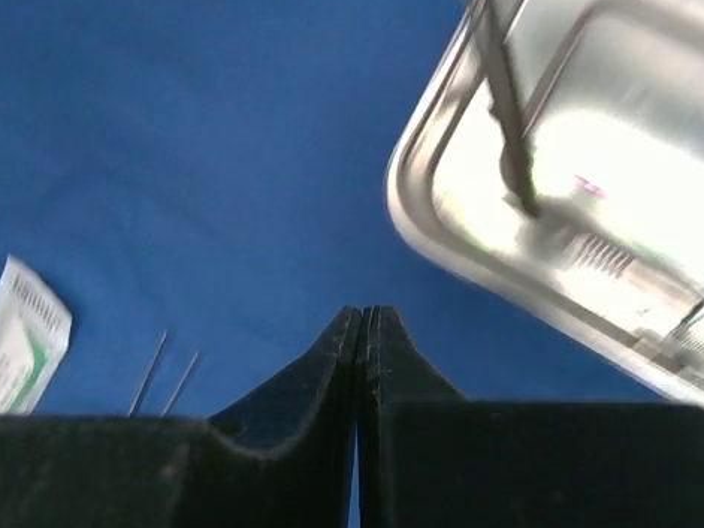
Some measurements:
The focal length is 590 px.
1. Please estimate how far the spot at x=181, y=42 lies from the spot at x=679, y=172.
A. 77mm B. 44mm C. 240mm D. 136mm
C
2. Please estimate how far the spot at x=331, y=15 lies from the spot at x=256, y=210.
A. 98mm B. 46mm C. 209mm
A
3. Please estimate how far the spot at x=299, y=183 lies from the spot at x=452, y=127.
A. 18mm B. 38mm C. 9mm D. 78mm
D
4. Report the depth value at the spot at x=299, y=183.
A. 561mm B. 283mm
B
